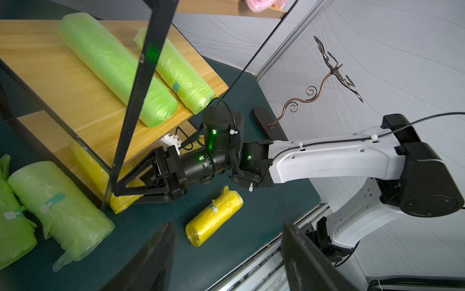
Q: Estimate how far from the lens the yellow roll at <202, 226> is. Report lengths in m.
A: About 0.322 metres.
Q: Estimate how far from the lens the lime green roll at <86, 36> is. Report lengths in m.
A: About 0.185 metres.
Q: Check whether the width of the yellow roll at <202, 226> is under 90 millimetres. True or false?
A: True.
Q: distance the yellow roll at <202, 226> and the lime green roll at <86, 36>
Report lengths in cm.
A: About 32.2 centimetres.
